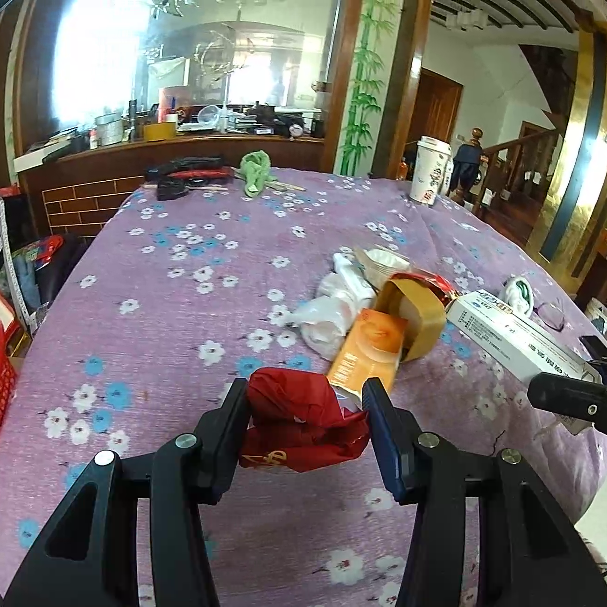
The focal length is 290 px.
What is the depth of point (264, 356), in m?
0.24
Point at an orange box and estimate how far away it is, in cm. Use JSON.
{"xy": [372, 346], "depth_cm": 23.5}
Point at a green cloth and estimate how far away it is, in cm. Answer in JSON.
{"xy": [256, 165], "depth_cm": 58.5}
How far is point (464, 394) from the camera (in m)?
0.23
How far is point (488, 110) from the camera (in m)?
3.31
